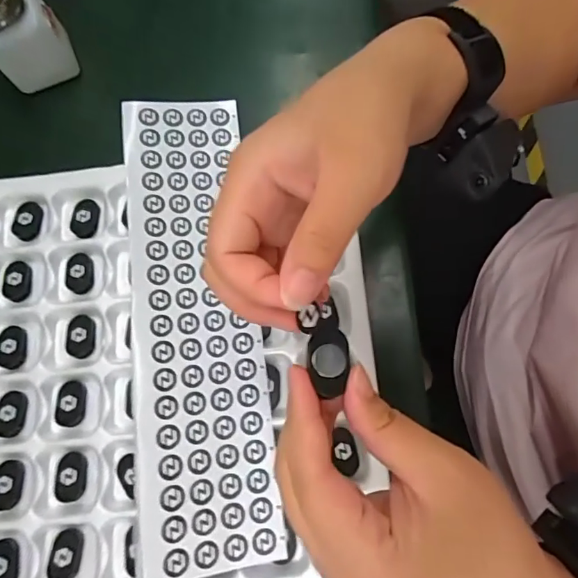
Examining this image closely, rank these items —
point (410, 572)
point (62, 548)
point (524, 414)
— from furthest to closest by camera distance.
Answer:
point (524, 414) → point (62, 548) → point (410, 572)

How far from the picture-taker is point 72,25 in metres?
0.519

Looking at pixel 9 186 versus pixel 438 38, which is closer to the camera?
pixel 438 38

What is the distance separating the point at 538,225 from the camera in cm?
41.2

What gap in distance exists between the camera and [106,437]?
0.308 m

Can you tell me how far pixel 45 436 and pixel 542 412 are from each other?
322 millimetres

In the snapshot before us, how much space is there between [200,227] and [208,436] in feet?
0.445

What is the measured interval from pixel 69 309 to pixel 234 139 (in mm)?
166

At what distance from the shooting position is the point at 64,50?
374mm

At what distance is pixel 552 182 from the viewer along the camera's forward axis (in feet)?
1.572

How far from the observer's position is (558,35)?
0.925 feet

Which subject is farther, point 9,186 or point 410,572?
point 9,186

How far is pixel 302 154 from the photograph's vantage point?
0.182 metres

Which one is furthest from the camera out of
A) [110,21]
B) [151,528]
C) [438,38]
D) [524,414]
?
[110,21]

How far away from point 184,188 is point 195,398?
141 millimetres

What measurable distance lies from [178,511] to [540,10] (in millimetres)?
370

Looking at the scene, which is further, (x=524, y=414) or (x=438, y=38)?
(x=524, y=414)

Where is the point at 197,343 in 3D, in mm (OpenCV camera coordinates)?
(-57, 34, 305)

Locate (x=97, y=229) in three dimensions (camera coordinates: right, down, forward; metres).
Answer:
(-0.139, -0.044, 0.348)

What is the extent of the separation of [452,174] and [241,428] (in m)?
0.195

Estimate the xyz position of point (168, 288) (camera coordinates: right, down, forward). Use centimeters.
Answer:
(-7.7, -0.1, 30.8)

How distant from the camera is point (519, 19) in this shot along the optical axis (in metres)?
0.279

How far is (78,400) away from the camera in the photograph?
31.8 centimetres
